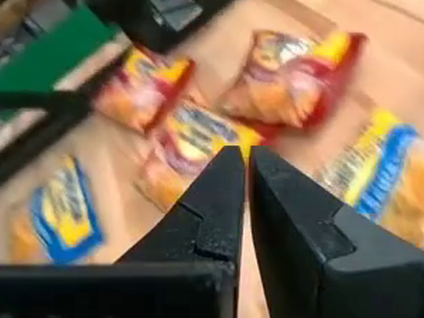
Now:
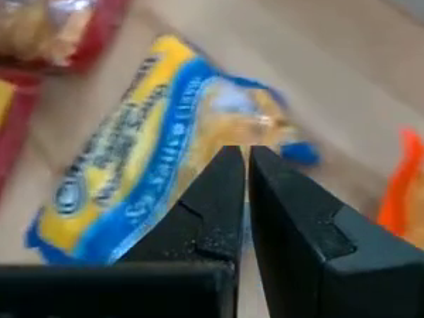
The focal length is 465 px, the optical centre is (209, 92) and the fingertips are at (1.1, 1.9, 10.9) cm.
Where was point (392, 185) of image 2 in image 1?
out of view
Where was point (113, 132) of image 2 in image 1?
[339, 168]
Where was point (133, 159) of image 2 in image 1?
[354, 186]
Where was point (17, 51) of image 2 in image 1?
[263, 115]
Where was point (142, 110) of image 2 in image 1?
[362, 154]
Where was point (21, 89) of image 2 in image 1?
[266, 140]
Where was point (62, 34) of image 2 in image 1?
[298, 105]
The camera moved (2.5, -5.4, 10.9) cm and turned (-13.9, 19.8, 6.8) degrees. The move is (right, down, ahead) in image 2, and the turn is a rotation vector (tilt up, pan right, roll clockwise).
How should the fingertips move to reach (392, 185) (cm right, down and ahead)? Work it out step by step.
Same point in image 1: out of view, so can't triangulate
Depth ≈ 19.0 cm
Right of the camera = (x - centre x) × depth / focal length = (392 - 209) × 19.0 / 465 = 7.5 cm
Down from the camera = (y - centre y) × depth / focal length = (185 - 92) × 19.0 / 465 = 3.8 cm
Offset = (right, down, depth) - fingertips = (7.5, 3.8, 19.0) - (1.1, 1.9, 10.9) = (6.4, 1.9, 8.1) cm
Between the fingers? no
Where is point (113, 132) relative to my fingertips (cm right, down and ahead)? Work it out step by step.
Same point in image 1: (339, 168)
Lens distortion: small
With the camera's turn undone = (339, 168) rotated by (13.9, -19.8, -6.8) degrees = (175, 47)
Parallax in y = 47 - 132 = -85 px
Pixels from centre = 47 - 92 = -45 px
Depth = (focal length × move down - pixels from centre × move ahead) / parallax = (465 × (-5.4) - (-45) × 10.9) / (-85) = (-2511 - (-490.5)) / (-85) = -2020.5 / (-85) = 23.8 cm
Right of the camera = (x - centre x) × depth / focal length = (113 - 209) × 23.8 / 465 = -4.9 cm
Down from the camera = (y - centre y) × depth / focal length = (132 - 92) × 23.8 / 465 = 2.0 cm
Offset = (right, down, depth) - fingertips = (-4.9, 2.0, 23.8) - (1.1, 1.9, 10.9) = (-6.0, 0.1, 12.9) cm
Between the fingers? no
